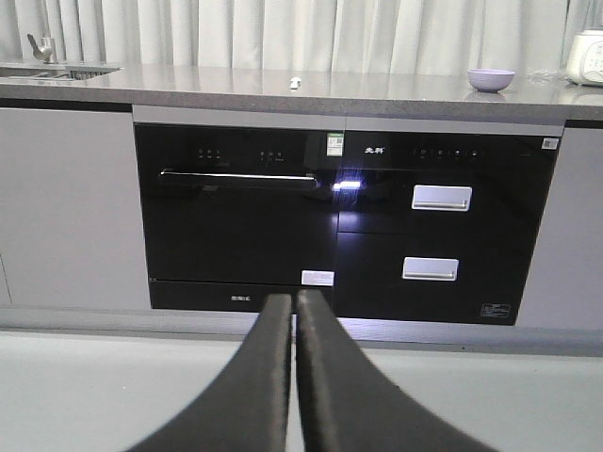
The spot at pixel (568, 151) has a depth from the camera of 128 cm.
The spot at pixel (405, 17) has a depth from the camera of 173 cm.
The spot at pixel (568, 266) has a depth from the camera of 142 cm.
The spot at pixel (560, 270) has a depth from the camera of 143 cm.
